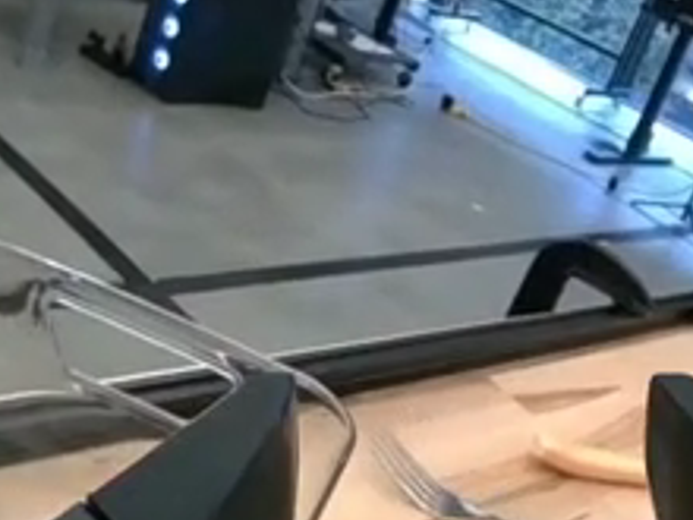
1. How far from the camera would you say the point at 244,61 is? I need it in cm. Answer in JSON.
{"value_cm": 330.0}
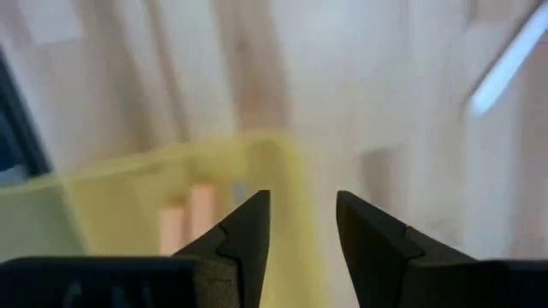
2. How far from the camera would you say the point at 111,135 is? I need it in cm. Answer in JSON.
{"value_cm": 19.7}
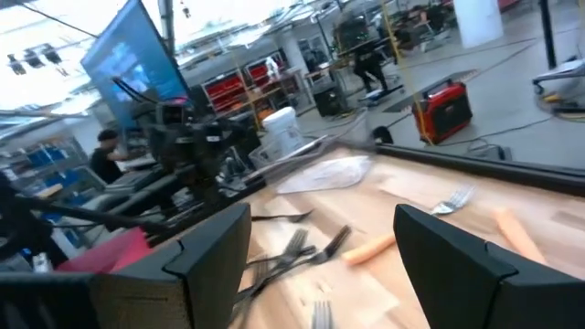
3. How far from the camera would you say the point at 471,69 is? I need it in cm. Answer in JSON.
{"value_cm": 373.8}
